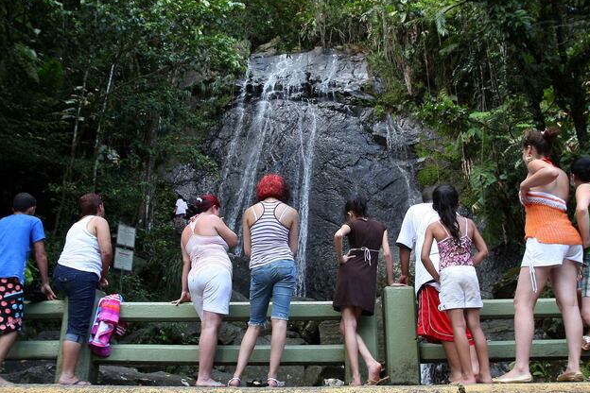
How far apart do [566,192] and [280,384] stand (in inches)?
120

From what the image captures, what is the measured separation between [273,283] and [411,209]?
160cm

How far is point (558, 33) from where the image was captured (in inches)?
370

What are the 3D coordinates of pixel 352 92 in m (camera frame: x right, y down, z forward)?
(1.78, -3.25, 19.55)

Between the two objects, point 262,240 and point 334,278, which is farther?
point 334,278

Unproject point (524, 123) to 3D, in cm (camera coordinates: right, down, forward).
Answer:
(393, -126, 1069)

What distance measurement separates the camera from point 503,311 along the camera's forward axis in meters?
5.80

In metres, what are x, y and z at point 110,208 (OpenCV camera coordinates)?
(-4.31, 0.27, 14.89)

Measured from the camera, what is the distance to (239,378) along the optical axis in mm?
5524

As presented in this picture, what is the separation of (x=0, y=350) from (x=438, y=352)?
4039 millimetres

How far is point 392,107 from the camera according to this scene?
1882cm

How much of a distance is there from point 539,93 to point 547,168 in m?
4.75

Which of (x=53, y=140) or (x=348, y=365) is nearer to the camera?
(x=348, y=365)

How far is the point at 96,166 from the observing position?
1381 cm

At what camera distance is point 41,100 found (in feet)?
45.6

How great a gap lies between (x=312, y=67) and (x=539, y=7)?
12362 millimetres

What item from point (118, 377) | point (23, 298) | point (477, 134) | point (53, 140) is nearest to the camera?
point (23, 298)

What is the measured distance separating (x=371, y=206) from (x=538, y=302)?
1062cm

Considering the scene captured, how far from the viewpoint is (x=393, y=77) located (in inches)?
754

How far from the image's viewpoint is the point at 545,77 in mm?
9053

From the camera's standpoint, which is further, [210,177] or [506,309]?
[210,177]

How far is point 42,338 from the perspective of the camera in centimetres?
1117

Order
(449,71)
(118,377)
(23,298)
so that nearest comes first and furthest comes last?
1. (23,298)
2. (118,377)
3. (449,71)
